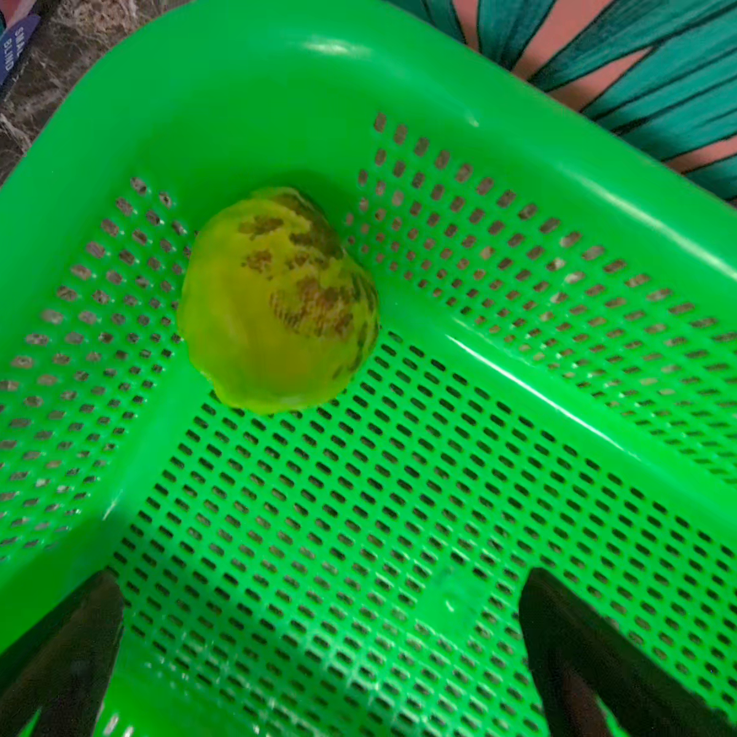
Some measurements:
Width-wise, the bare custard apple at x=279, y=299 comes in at 6.3 cm.
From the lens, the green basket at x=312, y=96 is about 12.6 cm away.
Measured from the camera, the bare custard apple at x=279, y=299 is 12.8 cm away.
